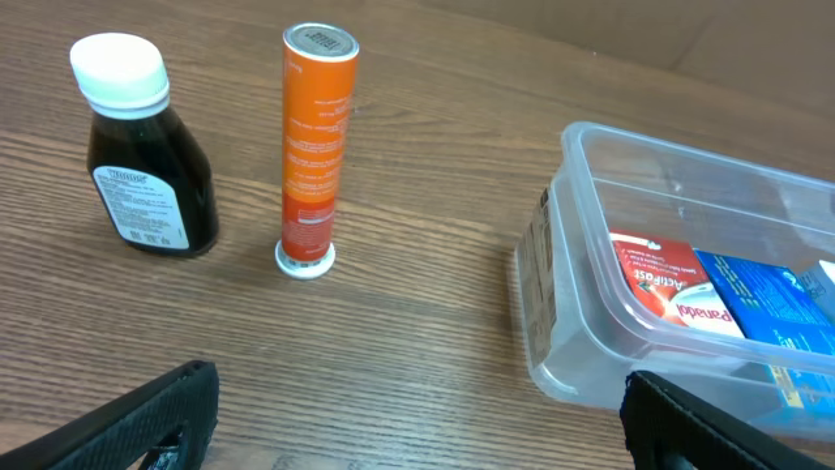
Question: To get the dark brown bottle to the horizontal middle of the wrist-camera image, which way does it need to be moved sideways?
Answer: Right

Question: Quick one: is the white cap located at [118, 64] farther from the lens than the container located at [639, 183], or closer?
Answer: Closer

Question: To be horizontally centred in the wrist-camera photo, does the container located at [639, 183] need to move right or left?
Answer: Left

